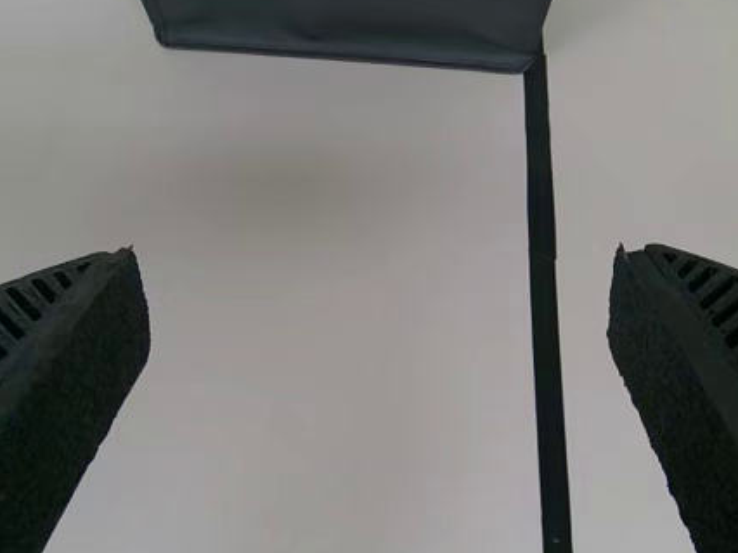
1. I want to know how far the spot at (551, 217) is from the camera.
18.8 in
2. I want to know how far the spot at (387, 427) is from the camera.
16.9 in
3. I want to know how far the spot at (699, 198) is from the camera.
19.0 in
4. I want to know how far the spot at (316, 342) is from the camera.
17.7 in
5. I want to know how far the spot at (714, 536) is from the camera.
3.0 in
